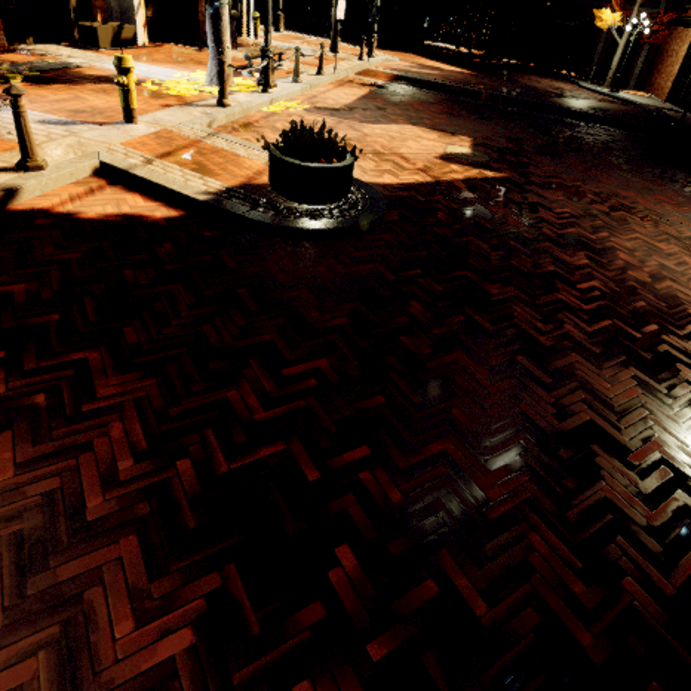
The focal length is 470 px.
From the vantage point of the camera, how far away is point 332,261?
492cm

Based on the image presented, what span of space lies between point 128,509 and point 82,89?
8.95m

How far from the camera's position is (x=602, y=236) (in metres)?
6.39

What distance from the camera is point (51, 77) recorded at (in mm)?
9129

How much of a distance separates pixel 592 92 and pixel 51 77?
2406 centimetres

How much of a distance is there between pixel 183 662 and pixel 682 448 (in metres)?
3.34

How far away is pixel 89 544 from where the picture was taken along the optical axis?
2.50 meters

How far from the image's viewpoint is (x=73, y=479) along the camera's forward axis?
276 cm

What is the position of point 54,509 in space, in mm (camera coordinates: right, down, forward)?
(-1423, 789, 2627)

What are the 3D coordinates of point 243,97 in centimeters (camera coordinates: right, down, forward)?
(-213, -533, 988)

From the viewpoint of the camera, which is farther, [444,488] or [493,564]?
[444,488]

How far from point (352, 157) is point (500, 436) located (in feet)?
12.8

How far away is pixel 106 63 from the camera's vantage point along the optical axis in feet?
35.4

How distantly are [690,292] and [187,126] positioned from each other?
765 cm

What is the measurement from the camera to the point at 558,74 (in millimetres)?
26545

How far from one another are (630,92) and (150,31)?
965 inches

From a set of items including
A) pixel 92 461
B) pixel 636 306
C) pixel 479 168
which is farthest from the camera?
pixel 479 168

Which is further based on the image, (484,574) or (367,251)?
(367,251)

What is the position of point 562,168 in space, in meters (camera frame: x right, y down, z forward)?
(4.57, -3.72, 9.18)

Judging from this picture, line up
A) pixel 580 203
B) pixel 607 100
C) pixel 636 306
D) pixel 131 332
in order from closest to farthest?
1. pixel 131 332
2. pixel 636 306
3. pixel 580 203
4. pixel 607 100

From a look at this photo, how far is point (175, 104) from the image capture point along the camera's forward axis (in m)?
8.75

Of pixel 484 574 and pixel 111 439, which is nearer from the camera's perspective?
pixel 484 574

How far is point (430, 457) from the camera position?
3.06m
